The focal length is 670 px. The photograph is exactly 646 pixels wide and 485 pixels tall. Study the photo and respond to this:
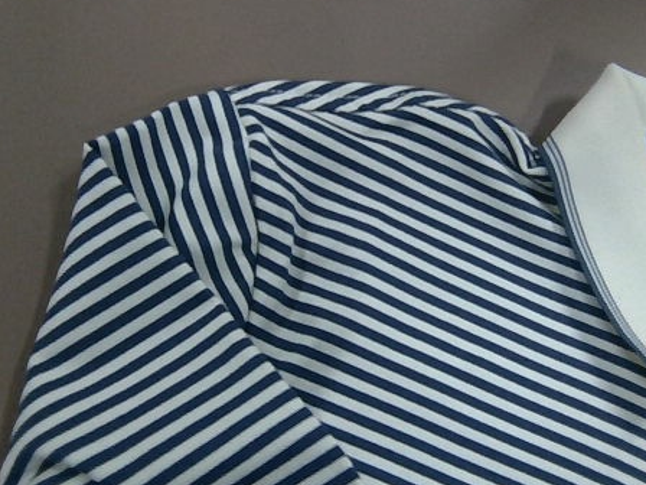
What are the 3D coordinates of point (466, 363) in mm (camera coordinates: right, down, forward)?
(46, 38, 212)

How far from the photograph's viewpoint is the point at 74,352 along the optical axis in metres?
0.185

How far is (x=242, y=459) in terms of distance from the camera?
182 mm

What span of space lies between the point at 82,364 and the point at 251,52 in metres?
0.112

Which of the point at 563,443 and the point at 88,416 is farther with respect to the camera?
the point at 563,443

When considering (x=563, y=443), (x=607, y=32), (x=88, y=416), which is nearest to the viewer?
(x=88, y=416)

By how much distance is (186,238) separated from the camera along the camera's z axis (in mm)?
195

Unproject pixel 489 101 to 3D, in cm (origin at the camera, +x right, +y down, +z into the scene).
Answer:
(6.0, -5.1, 24.0)

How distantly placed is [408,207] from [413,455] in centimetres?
7.8

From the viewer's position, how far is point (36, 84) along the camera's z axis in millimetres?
204

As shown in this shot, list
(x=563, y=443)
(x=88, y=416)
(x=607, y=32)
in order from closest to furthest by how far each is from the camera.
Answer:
(x=88, y=416) < (x=563, y=443) < (x=607, y=32)

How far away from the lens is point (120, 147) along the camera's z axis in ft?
0.656

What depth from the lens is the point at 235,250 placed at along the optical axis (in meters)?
0.200

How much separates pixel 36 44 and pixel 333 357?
5.20 inches

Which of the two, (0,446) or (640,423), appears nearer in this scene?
(0,446)

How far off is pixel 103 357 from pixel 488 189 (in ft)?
0.430

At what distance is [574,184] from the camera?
222mm

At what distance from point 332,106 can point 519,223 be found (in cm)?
7.4

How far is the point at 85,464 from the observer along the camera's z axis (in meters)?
0.176

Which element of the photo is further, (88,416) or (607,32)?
(607,32)

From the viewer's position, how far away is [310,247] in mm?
210

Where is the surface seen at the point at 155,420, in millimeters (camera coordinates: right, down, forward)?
(-45, 48, 182)
